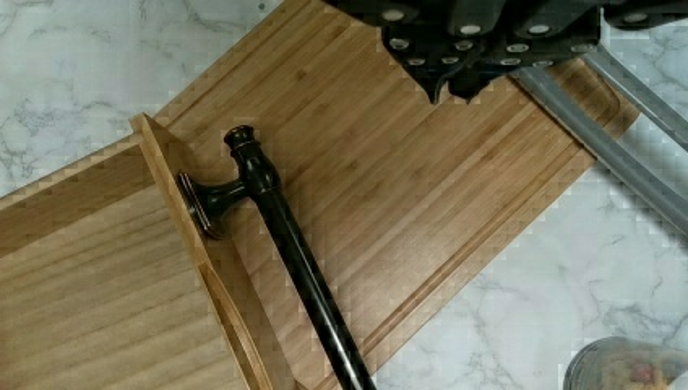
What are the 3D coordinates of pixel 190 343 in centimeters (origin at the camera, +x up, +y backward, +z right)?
(-12.8, -41.8, -13.4)

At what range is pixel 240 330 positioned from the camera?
1.149 feet

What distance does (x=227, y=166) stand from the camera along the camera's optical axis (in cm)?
45.0

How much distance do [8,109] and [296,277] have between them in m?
0.332

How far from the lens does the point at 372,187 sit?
44.1 centimetres

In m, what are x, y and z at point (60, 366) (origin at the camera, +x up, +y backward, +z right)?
(-0.148, -0.421, -0.244)

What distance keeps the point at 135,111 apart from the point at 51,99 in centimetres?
8.3

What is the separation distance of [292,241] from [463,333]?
171mm

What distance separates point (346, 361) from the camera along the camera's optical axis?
14.15 inches

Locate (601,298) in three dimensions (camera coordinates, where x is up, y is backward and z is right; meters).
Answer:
(-0.092, -0.428, 0.212)

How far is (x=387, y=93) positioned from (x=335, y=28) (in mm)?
79

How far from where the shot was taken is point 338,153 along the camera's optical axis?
44.7 cm

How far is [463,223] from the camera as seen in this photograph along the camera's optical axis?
43.3 cm

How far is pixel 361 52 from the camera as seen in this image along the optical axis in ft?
1.510

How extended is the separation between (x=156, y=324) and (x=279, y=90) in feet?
0.752

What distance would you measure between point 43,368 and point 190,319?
0.433 ft

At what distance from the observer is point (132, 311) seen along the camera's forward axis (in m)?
0.425

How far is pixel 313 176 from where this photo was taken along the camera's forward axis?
0.444 metres
